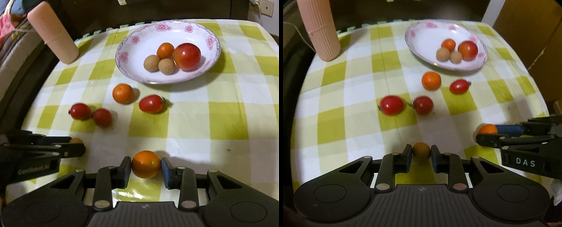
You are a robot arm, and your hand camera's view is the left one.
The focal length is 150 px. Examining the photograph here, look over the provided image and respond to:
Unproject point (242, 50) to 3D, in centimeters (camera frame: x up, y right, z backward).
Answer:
(12.7, 19.7, -21.6)

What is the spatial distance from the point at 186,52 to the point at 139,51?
11.0 cm

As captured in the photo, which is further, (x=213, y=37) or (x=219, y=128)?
(x=213, y=37)

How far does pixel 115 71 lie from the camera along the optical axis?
10.93 inches

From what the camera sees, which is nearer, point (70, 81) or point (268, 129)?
point (268, 129)

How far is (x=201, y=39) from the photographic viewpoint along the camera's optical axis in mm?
236

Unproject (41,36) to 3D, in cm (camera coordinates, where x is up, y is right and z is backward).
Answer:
(18.8, -23.2, -25.7)

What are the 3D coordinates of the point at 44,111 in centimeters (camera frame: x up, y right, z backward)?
(1.0, -21.7, -28.7)

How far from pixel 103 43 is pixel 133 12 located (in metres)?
0.117

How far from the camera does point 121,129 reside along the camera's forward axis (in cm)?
21.3

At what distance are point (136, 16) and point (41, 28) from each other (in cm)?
24.3

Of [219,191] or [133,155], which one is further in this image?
[133,155]

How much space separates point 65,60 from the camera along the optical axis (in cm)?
33.4

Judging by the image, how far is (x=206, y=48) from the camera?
223mm

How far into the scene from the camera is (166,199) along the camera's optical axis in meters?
0.149

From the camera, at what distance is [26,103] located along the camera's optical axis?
311 millimetres

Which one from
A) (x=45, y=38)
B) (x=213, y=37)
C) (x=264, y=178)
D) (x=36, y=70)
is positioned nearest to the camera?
(x=264, y=178)

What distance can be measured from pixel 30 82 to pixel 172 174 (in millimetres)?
423

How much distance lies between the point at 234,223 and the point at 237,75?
23.2cm

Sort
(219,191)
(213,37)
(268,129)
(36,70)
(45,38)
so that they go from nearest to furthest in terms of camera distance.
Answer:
(219,191)
(268,129)
(213,37)
(45,38)
(36,70)

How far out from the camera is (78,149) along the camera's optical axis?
19.7 cm

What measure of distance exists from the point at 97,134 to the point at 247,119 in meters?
0.221

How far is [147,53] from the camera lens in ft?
0.884
